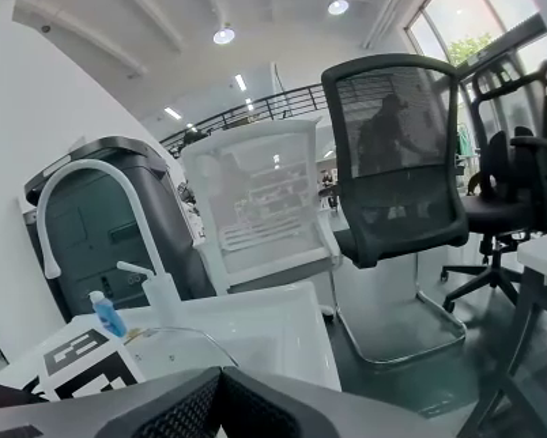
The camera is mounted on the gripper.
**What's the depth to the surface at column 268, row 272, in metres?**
0.685 m.

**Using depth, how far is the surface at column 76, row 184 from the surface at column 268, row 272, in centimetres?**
74.5 cm.

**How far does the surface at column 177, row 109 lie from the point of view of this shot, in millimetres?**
5123 mm.

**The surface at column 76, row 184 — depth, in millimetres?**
515 mm.

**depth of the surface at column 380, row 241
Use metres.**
0.639 m.

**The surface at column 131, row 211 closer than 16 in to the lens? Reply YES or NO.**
NO.

